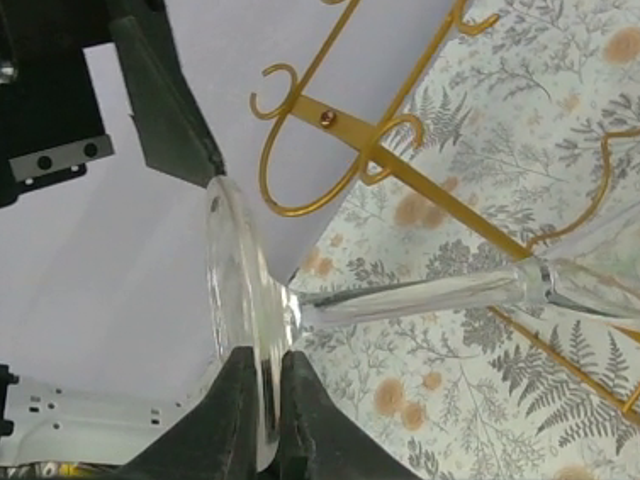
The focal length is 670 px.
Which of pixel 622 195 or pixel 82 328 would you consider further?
pixel 82 328

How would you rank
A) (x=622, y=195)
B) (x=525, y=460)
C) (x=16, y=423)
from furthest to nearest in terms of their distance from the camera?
(x=622, y=195) → (x=525, y=460) → (x=16, y=423)

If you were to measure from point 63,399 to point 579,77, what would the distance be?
57.0cm

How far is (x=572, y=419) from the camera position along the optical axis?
0.532 metres

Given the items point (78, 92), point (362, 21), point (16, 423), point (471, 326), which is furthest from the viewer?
point (362, 21)

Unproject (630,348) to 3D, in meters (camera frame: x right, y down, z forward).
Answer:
(0.239, 0.084, 0.523)

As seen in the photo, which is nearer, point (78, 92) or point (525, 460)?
point (78, 92)

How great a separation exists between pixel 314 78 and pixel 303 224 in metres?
0.191

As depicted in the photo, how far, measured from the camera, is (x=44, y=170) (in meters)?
0.265

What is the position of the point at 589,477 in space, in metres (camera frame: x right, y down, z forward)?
(0.203, 0.180, 0.503)

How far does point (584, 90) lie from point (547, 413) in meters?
0.313

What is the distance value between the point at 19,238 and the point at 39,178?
56.8 centimetres

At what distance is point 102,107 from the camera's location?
76.1 cm

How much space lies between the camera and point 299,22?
0.824 meters

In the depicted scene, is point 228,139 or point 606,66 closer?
point 606,66

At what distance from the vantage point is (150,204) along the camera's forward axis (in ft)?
2.729

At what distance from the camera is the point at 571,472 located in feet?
1.689

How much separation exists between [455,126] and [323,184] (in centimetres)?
20.7

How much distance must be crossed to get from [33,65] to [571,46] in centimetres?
58.7

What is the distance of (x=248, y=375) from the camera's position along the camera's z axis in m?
0.120

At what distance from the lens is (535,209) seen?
2.117 feet

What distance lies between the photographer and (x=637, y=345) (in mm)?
521

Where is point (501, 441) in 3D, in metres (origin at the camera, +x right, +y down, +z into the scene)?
(0.154, 0.173, 0.568)
